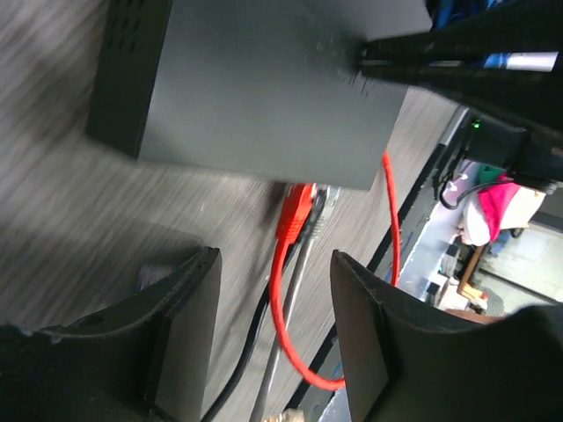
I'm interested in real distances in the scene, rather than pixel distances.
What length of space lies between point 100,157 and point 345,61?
94 mm

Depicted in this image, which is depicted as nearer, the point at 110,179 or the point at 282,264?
the point at 110,179

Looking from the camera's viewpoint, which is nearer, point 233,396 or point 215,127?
point 215,127

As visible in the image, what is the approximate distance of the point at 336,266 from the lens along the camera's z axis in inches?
5.20

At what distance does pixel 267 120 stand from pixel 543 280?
4.044 metres

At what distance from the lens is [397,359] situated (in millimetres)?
67

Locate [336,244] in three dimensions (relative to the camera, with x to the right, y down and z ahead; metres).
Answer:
(0.043, 0.025, 0.272)

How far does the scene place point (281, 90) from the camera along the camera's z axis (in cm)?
11.1

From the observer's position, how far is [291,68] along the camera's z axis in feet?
0.363

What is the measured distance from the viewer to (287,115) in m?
0.118

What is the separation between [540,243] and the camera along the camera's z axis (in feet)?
11.043

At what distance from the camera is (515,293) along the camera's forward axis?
3.215 metres

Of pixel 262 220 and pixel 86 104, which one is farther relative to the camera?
pixel 262 220

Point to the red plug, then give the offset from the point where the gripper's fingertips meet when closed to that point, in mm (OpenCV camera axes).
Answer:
(295, 211), offset (10, -19, 17)

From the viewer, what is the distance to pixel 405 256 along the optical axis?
0.480 meters

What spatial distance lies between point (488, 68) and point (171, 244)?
12.7 cm

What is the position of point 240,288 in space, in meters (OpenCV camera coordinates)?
(-0.022, 0.040, 0.183)

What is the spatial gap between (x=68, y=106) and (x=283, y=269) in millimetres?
131
